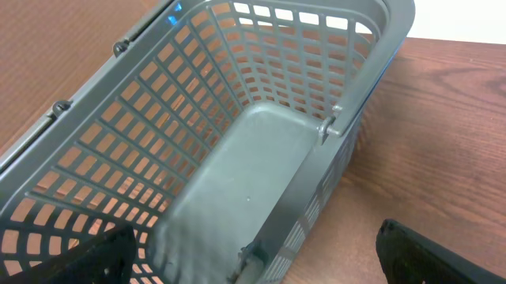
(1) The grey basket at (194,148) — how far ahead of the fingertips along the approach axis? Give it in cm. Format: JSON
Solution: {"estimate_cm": 34.0}
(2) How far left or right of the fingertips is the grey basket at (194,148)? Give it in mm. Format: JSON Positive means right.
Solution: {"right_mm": -110}
